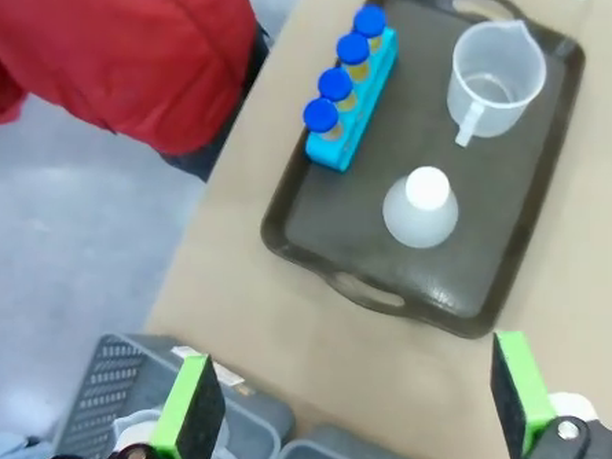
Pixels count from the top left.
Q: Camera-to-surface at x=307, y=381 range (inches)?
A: 22.5 inches
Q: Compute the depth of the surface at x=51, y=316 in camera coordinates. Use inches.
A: 65.3 inches
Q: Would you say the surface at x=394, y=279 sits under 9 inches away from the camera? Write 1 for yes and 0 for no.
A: 0
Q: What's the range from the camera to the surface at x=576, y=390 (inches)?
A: 20.1 inches
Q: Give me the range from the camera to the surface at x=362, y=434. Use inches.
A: 21.7 inches
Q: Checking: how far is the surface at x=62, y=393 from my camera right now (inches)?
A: 63.6 inches
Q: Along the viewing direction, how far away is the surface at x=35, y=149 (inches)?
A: 69.7 inches
